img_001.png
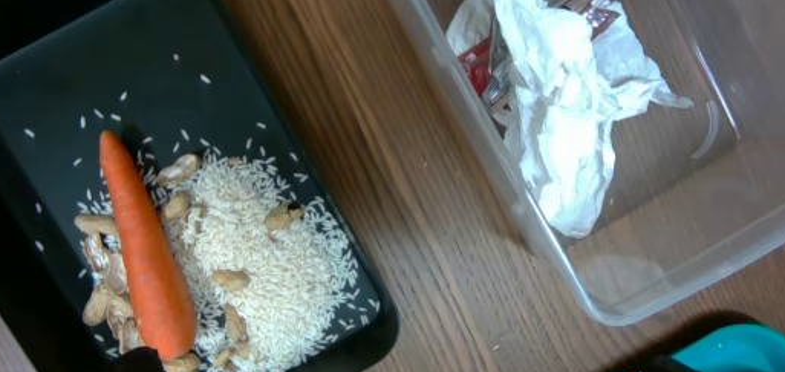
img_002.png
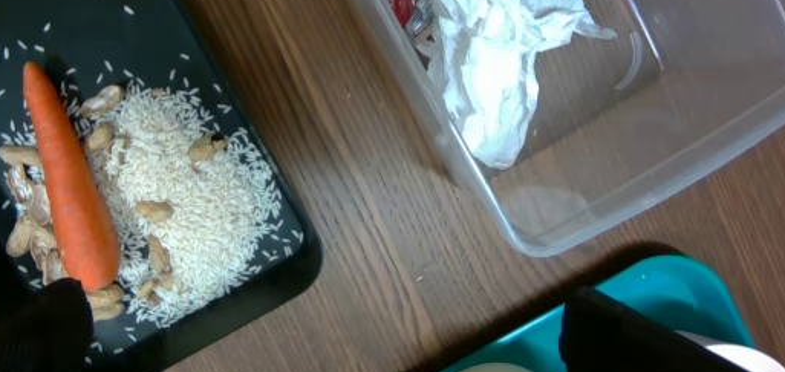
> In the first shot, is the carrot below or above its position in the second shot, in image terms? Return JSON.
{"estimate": "below"}
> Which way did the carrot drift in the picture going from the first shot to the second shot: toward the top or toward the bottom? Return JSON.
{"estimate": "toward the top"}
